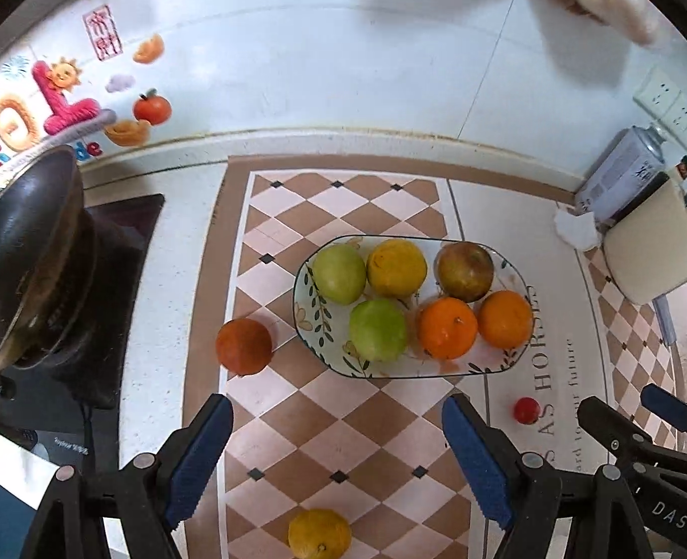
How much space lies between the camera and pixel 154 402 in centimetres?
27.7

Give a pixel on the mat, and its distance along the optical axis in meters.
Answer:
(283,412), 0.287 meters

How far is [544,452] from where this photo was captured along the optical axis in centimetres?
27.6

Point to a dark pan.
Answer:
[22, 261]

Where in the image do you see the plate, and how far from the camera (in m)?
[306,318], 0.312 m

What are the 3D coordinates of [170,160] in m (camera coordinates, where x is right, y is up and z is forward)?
(-0.274, 0.198, 0.413)

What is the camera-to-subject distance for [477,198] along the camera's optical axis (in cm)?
43.3

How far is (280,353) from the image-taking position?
1.032ft

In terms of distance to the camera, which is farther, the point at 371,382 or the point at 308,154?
the point at 308,154

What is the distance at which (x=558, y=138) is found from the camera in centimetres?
38.5

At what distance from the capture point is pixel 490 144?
0.427 metres

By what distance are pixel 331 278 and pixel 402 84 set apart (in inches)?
10.90

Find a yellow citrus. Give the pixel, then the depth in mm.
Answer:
(318, 537), 194 mm

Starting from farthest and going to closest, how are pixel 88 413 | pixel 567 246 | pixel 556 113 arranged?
pixel 567 246
pixel 556 113
pixel 88 413

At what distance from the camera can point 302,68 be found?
31.9 centimetres

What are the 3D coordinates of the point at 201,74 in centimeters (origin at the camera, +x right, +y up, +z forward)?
(-17.8, 27.0, 30.3)

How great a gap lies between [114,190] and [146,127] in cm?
13.2

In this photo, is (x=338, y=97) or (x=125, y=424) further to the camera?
(x=338, y=97)

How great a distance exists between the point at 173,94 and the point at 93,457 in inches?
18.88

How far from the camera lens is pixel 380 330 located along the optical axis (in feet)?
0.900

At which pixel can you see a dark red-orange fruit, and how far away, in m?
[243, 345], 0.266 m

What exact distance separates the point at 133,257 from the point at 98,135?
0.234 m
